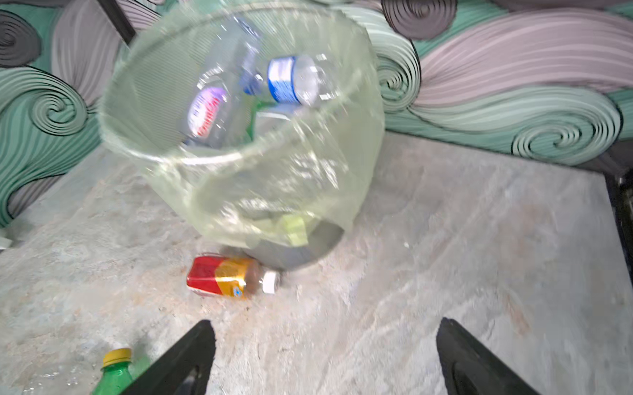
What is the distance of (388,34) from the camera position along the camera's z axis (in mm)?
458

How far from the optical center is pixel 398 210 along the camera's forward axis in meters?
0.466

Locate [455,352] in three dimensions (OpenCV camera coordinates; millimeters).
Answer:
(49, 51, 85)

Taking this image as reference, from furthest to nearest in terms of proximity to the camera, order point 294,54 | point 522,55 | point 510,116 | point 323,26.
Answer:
point 510,116
point 522,55
point 294,54
point 323,26

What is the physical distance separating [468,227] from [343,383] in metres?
0.314

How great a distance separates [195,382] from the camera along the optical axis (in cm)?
8.7

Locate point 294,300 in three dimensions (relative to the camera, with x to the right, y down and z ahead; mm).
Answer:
(-35, 153, 392)

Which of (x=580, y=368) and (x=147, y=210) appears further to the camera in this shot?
(x=147, y=210)

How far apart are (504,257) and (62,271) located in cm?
78.0

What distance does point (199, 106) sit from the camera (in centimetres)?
31.2

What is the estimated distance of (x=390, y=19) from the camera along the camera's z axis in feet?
1.444

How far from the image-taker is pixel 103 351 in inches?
14.83

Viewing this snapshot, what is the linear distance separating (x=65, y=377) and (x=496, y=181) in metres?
0.783

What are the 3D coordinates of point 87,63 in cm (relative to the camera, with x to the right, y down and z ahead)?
(-60.2, -32.8, 64.7)

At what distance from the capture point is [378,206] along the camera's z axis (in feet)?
1.554

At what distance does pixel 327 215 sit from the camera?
22.0 cm

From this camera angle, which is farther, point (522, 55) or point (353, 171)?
point (522, 55)

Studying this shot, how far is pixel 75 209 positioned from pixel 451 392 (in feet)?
2.369

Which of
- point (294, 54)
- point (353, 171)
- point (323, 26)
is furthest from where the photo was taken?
point (294, 54)

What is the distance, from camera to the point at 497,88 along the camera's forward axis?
45.1 cm

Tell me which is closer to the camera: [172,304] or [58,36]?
[172,304]

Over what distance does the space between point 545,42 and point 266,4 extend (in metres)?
0.429

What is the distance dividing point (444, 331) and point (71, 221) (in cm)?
70.2
